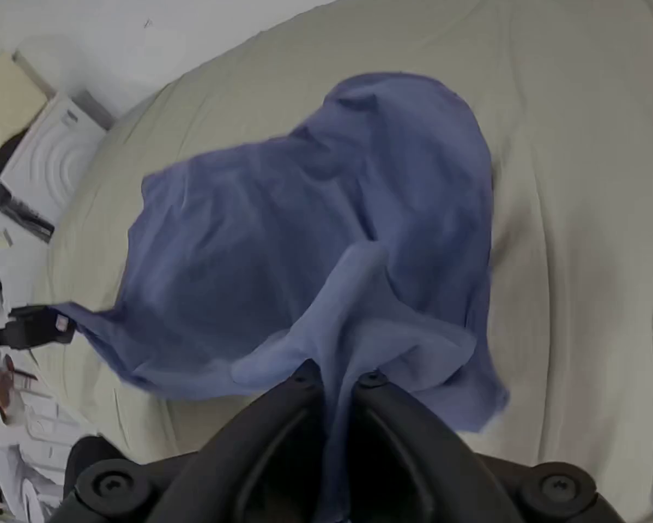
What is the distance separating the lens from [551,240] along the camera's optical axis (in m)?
0.217

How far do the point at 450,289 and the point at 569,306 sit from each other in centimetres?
10.1

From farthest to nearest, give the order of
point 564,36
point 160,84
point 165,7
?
point 160,84
point 165,7
point 564,36

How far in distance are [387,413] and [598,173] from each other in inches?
11.86

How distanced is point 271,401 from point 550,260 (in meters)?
0.242

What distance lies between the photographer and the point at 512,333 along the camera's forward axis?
20.9cm

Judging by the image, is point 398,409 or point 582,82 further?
point 582,82

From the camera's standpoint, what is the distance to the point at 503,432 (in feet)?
0.599

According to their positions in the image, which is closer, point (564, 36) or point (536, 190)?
point (536, 190)

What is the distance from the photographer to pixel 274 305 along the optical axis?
284mm

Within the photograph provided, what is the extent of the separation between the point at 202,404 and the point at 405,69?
1.709ft

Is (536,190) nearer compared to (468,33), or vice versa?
(536,190)

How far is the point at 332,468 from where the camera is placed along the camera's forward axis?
9.0 cm

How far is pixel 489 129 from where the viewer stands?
28.5 cm

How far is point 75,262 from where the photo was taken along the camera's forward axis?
66.6cm

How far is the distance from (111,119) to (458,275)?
1.883m

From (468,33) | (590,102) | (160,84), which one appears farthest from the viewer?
(160,84)

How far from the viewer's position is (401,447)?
0.212 feet

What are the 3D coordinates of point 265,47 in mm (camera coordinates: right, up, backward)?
(-175, 578, -701)

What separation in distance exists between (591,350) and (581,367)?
0.61 inches

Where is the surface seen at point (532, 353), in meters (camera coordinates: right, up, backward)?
(0.155, -0.073, -0.195)

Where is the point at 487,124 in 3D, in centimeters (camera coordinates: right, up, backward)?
(17.7, 14.8, -28.8)

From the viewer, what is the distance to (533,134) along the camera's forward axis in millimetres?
258
